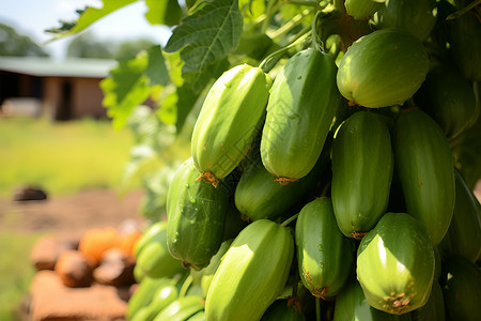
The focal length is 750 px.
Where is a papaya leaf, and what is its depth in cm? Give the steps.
Location: (134, 83)
Edge pixels: (108, 115), (160, 50)
Size in the image = √((160 − 108)² + (115 − 50)²) = 83 px
Physical size ≈ 15.9 cm
Distance from the camera = focal length × physical size / size in the image = 750 × 15.9 / 83 = 143.7 cm
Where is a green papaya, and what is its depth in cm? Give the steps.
Location: (424, 170)
Edge pixels: (412, 108), (438, 243)
Size in the image = √((438 − 412)² + (243 − 108)²) = 137 px
Physical size ≈ 18.2 cm
Distance from the camera = focal length × physical size / size in the image = 750 × 18.2 / 137 = 99.6 cm
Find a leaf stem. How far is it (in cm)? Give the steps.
Location: (314, 33)
Edge pixels: (315, 13), (317, 49)
Size in the image = √((317 − 315)² + (49 − 13)²) = 36 px
Physical size ≈ 5.1 cm
Distance from the camera = focal length × physical size / size in the image = 750 × 5.1 / 36 = 106.2 cm
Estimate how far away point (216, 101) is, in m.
1.006
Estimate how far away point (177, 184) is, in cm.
108.7
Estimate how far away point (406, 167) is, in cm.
99.9
